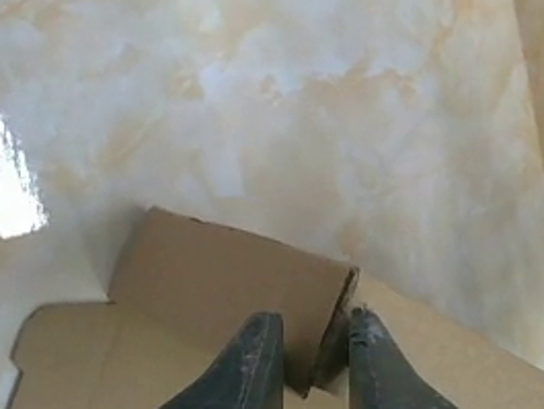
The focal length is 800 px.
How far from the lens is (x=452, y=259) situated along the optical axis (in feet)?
0.99

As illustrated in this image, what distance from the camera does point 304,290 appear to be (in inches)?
6.14

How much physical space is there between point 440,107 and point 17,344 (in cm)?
17.6

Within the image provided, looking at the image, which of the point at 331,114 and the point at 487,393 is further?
the point at 331,114

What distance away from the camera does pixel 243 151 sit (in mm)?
238

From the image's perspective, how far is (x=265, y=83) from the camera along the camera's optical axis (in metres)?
0.24

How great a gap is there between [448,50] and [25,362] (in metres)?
0.19

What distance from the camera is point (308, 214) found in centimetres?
25.5

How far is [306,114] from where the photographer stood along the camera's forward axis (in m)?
0.26

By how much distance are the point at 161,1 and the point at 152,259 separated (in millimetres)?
71

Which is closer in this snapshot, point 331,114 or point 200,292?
point 200,292

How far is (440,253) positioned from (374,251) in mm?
36

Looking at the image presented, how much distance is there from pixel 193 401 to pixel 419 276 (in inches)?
7.91

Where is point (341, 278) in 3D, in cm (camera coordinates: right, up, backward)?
(1.3, -1.4, -15.1)

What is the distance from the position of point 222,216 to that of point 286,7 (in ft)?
0.23

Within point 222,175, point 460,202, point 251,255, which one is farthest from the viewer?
point 460,202

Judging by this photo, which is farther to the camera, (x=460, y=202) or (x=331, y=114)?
(x=460, y=202)

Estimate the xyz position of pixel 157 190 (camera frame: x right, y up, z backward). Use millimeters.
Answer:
(-31, 4, -219)

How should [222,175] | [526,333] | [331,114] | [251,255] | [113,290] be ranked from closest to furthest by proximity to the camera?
1. [251,255]
2. [113,290]
3. [222,175]
4. [331,114]
5. [526,333]

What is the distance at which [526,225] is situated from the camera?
335 mm

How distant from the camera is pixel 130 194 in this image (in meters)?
0.21

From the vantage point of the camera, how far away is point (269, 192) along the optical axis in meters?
0.24

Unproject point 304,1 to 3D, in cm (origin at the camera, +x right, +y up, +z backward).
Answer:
(1.1, 6.4, -25.4)
